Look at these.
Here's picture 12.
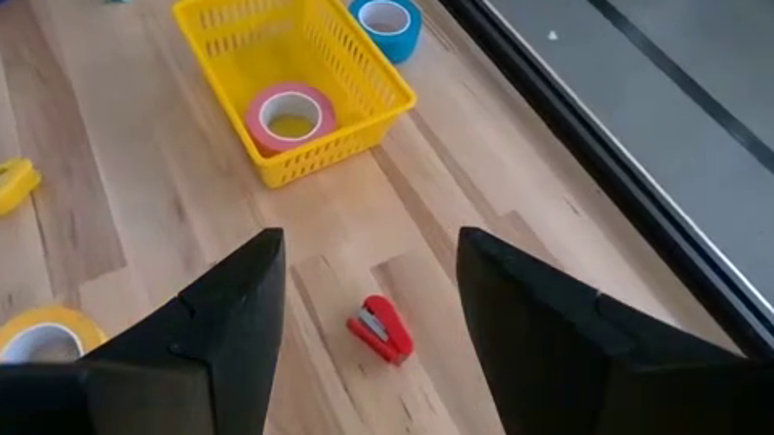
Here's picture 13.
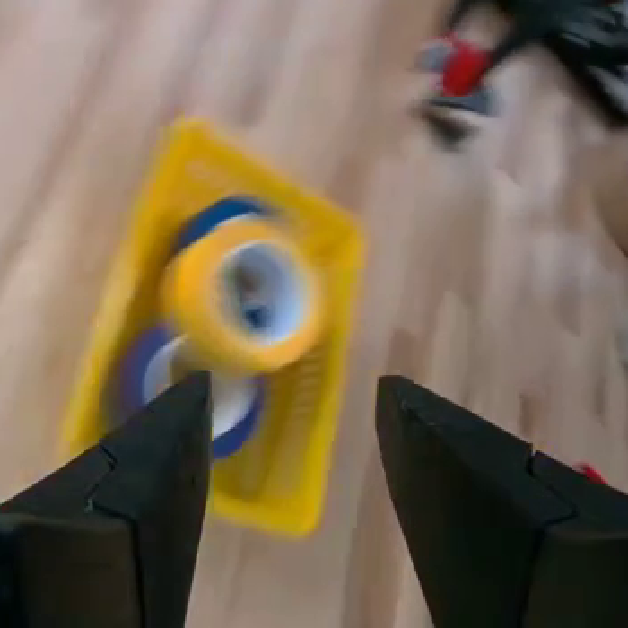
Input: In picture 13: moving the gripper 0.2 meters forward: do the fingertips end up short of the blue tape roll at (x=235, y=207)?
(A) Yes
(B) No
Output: (B) No
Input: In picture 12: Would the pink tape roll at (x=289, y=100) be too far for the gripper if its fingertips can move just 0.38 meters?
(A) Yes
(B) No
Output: (B) No
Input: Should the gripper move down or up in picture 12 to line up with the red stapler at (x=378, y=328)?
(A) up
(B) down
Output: (B) down
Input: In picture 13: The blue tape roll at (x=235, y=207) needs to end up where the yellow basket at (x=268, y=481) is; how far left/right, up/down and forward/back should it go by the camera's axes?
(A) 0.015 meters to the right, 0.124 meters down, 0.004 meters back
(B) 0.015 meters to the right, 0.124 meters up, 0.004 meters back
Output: (A) 0.015 meters to the right, 0.124 meters down, 0.004 meters back
